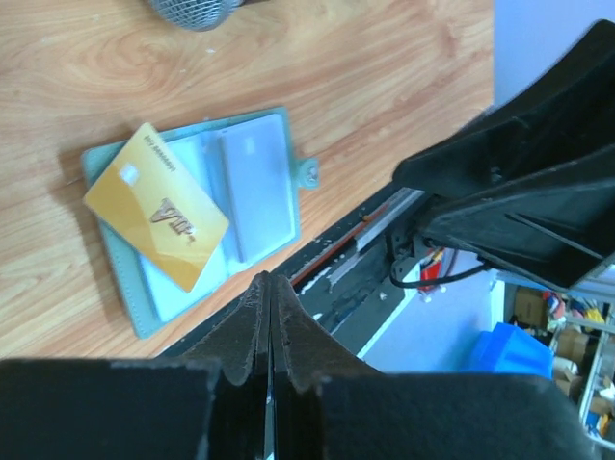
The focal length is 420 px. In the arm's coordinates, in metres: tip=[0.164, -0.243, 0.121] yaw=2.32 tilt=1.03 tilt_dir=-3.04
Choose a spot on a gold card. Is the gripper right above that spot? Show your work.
Gold card: pixel (146, 196)
Spot straight below the gripper: (140, 249)
Error right in the image ≈ 0.005 m
Error up in the image ≈ 0.027 m
Image right, in the arm's axes = (cos(yaw), sin(yaw)) = (cos(2.32), sin(2.32)) = (-0.681, 0.732)
Image up, in the arm's axes = (-sin(yaw), cos(yaw)) = (-0.732, -0.681)
Move = error right × image right + error up × image up = 0.005 × (-0.681, 0.732) + 0.027 × (-0.732, -0.681) = (-0.023, -0.015) m
Target = tip + move = (0.164, -0.243) + (-0.023, -0.015) = (0.141, -0.258) m
Distance to move = √((-0.023)² + (-0.015)²) = 0.027 m
Lined up (within 0.02 m)? 0.027 ≥ 0.02, so no
